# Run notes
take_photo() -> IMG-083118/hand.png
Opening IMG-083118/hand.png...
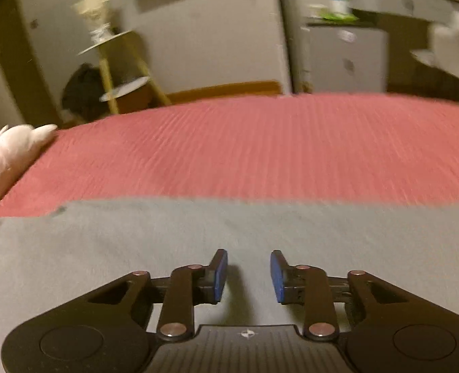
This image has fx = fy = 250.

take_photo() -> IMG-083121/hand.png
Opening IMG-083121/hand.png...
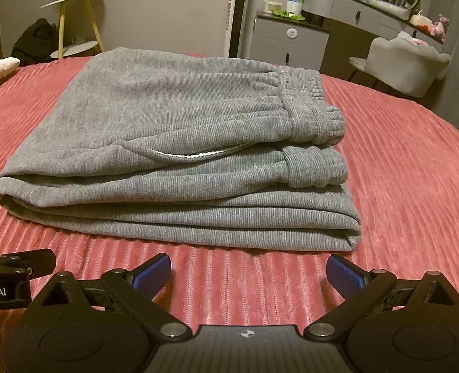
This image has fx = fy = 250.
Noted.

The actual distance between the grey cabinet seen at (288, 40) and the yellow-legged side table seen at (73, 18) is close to 1.97 m.
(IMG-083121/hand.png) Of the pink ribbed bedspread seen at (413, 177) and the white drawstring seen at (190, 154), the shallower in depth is the white drawstring.
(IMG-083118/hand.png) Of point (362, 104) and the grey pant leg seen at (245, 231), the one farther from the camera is point (362, 104).
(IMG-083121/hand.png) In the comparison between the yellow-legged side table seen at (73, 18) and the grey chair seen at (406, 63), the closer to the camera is the grey chair.
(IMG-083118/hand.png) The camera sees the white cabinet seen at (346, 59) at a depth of 1.08 m.
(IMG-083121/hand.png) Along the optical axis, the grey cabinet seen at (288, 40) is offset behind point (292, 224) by 1.04 m.
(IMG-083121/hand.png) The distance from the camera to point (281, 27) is 1.19 m.
